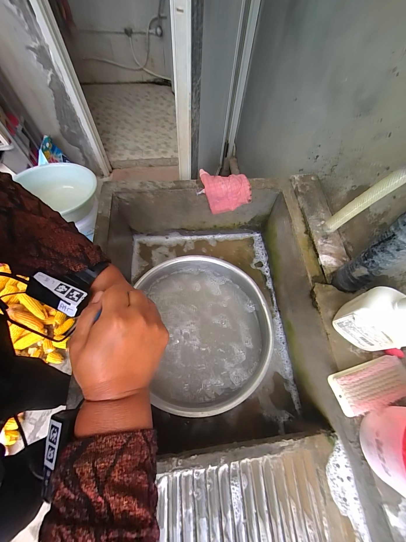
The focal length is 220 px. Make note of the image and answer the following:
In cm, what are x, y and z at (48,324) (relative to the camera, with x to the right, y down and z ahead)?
(-74.6, 26.0, 104.6)

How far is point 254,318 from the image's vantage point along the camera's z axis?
23.28 inches

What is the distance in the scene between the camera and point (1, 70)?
0.929 m

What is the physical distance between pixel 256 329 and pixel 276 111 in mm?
952

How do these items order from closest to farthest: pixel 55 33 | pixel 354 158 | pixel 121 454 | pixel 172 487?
pixel 121 454 < pixel 172 487 < pixel 354 158 < pixel 55 33

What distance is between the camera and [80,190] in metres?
1.070

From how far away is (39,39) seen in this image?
85.6 cm

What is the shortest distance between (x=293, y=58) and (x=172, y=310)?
964mm

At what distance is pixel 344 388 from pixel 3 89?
1.576m

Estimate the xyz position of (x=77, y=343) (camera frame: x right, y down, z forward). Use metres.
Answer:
(-0.122, 0.071, 0.211)

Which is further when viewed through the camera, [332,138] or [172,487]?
[332,138]

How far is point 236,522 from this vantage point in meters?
0.336

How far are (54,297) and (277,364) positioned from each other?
1.841ft

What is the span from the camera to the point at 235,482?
1.169ft

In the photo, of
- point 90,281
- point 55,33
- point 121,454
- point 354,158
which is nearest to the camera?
point 121,454

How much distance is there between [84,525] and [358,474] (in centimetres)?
43.5

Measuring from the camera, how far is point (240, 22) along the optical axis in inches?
37.84

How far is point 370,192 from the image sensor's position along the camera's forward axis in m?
0.269

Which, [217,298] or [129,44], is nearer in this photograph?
[217,298]

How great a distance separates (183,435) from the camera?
0.518m

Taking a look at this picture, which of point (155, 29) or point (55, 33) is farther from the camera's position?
point (155, 29)

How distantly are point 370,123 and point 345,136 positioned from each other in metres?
0.057

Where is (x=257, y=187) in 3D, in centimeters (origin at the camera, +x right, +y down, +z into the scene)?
(15.4, -23.4, 60.8)
